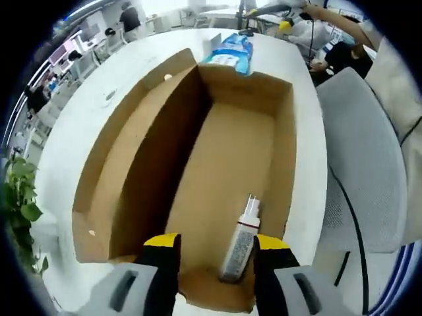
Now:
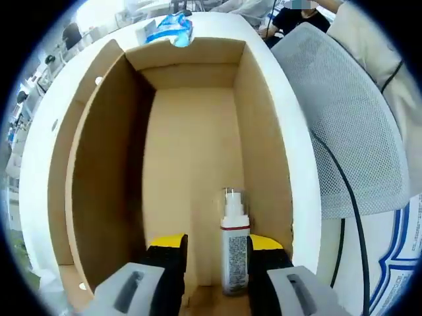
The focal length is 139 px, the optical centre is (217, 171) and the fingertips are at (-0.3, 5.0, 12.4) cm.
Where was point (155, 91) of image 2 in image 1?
[212, 102]
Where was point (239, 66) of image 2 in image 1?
[283, 102]
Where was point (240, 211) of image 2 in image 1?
[255, 214]
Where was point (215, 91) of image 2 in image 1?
[260, 116]
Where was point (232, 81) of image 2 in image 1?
[275, 112]
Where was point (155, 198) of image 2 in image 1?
[191, 186]
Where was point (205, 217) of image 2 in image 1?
[226, 212]
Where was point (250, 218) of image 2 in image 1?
[260, 222]
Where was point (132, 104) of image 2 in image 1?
[193, 108]
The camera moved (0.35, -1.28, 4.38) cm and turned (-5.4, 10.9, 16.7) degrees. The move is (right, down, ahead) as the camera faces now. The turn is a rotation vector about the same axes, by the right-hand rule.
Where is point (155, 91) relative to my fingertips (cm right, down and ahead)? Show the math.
Same point in image 1: (212, 102)
Lens distortion: too large to triangulate
Depth ≈ 17.8 cm
Right of the camera ≈ -9.9 cm
Down from the camera ≈ -12.6 cm
From the fingertips = (right, down, depth) − fingertips = (-9.9, -12.6, 17.8) − (-0.3, 5.0, 12.4) = (-9.6, -17.6, 5.4) cm
If I closed now, would that point be between the fingertips? no
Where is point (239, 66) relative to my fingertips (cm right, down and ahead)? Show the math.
Same point in image 1: (283, 102)
Lens distortion: too large to triangulate
Depth ≈ 14.2 cm
Right of the camera ≈ 2.9 cm
Down from the camera ≈ -13.8 cm
From the fingertips = (right, down, depth) − fingertips = (2.9, -13.8, 14.2) − (-0.3, 5.0, 12.4) = (3.2, -18.8, 1.8) cm
If I closed now, would that point be between the fingertips? no
